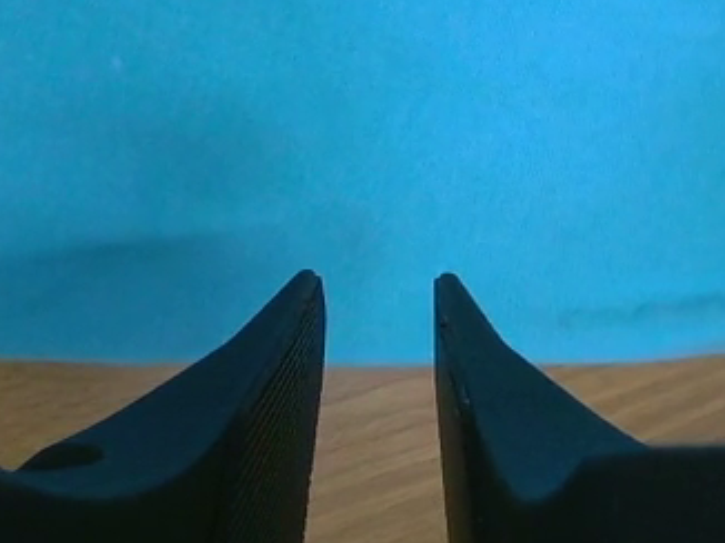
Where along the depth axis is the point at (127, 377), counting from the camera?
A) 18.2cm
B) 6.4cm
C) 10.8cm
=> A) 18.2cm
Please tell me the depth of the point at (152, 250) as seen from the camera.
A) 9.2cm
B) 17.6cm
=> B) 17.6cm
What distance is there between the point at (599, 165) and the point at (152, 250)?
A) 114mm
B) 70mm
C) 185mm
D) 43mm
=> A) 114mm
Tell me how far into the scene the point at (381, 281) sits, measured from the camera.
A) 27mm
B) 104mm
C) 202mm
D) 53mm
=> C) 202mm
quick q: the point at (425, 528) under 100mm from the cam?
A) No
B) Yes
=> A) No
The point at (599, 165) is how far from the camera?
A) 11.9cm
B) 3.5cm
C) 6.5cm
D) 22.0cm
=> D) 22.0cm
